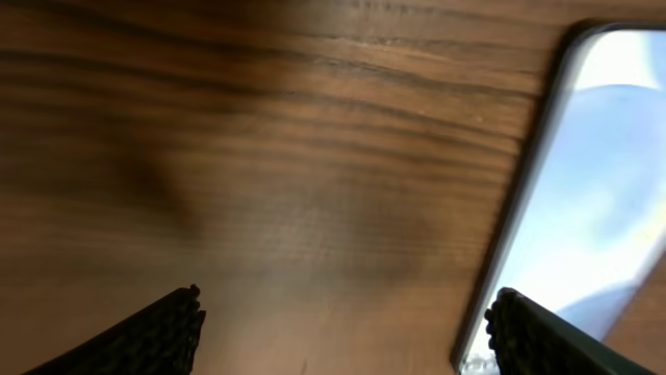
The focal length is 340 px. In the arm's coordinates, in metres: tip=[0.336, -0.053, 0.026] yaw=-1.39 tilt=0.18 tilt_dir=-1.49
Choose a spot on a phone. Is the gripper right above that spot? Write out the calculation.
Phone: pixel (577, 250)
Going straight down, the gripper lands at: (315, 237)
Offset right in the image ≈ 0.111 m
Offset up in the image ≈ -0.014 m
Image right, in the arm's axes = (cos(yaw), sin(yaw)) = (cos(-1.39), sin(-1.39)) = (0.180, -0.984)
Image up, in the arm's axes = (-sin(yaw), cos(yaw)) = (0.984, 0.180)
Move = offset right × image right + offset up × image up = 0.111 × (0.180, -0.984) + (-0.014) × (0.984, 0.180) = (0.006, -0.112) m
New position = tip + move = (0.336, -0.053) + (0.006, -0.112) = (0.342, -0.165) m
Length of the move = √(0.006² + (-0.112)²) = 0.112 m
Lined up (within 0.02 m)? 0.112 ≥ 0.02, so no
